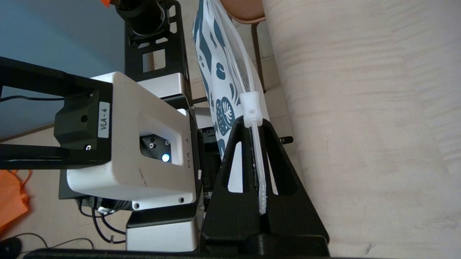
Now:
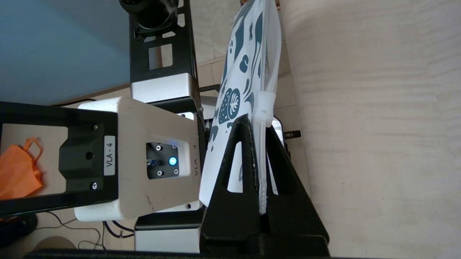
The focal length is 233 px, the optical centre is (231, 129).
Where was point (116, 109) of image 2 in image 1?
[111, 80]
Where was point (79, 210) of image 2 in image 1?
[71, 175]
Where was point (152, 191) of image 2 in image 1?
[145, 167]
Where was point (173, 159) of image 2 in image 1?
[166, 156]
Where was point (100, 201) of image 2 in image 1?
[93, 161]
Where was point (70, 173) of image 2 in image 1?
[65, 137]
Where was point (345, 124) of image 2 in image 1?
[325, 88]
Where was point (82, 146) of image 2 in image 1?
[77, 111]
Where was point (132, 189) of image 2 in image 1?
[125, 157]
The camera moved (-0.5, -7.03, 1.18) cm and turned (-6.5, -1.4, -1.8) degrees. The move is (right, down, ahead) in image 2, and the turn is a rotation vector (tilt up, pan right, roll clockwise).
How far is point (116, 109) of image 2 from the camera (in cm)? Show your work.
Same point in image 1: (111, 80)
Lens distortion: small
With the camera's turn undone = (111, 80) rotated by (6.5, 1.4, 1.8) degrees = (116, 49)
Shift in y = 49 − 109 = -60 px
Pixels from centre = 49 − 129 = -80 px
Depth = (focal length × move down − pixels from centre × move ahead) / shift = (233 × (-7.03) − (-80) × 1.18) / (-60) = (-1637.99 − (-94.4)) / (-60) = -1543.59 / (-60) = 25.7 cm
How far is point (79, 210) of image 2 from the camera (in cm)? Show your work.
Same point in image 1: (71, 175)
Lens distortion: small
With the camera's turn undone = (71, 175) rotated by (6.5, 1.4, 1.8) degrees = (81, 143)
Shift in y = 143 − 210 = -67 px
Pixels from centre = 143 − 129 = 14 px
Depth = (focal length × move down − pixels from centre × move ahead) / shift = (233 × (-7.03) − 14 × 1.18) / (-67) = (-1637.99 − 16.52) / (-67) = -1654.51 / (-67) = 24.7 cm
